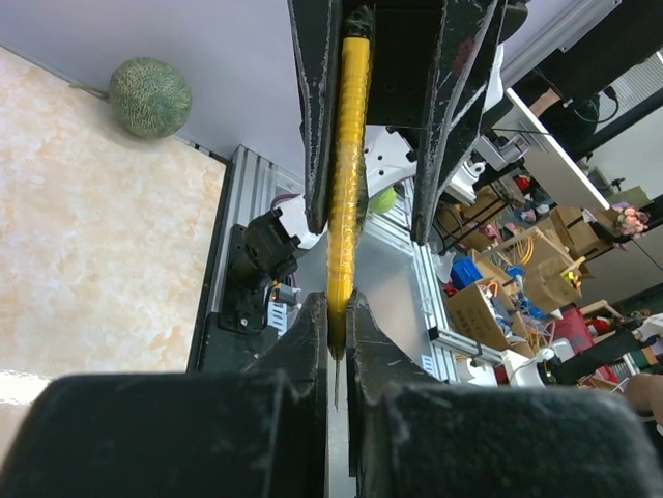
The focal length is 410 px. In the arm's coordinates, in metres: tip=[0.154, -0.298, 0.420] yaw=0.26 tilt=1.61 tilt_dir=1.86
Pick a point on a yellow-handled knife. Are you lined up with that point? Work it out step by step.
Yellow-handled knife: at (346, 155)
Spot straight below the gripper: below the picture
Gap right in the picture ≈ -0.025 m
Gap up in the picture ≈ 0.028 m
Picture right, in the arm's axes = (cos(yaw), sin(yaw)) = (cos(0.26), sin(0.26)) = (0.966, 0.257)
Picture up, in the arm's axes = (-sin(yaw), cos(yaw)) = (-0.257, 0.966)
Move = gap right × picture right + gap up × picture up = -0.025 × (0.966, 0.257) + 0.028 × (-0.257, 0.966) = (-0.031, 0.021) m
New position = tip + move = (0.154, -0.298) + (-0.031, 0.021) = (0.123, -0.277) m
Length of the move = √((-0.031)² + 0.021²) = 0.037 m
Lined up (within 0.02 m)? 0.037 ≥ 0.02, so no
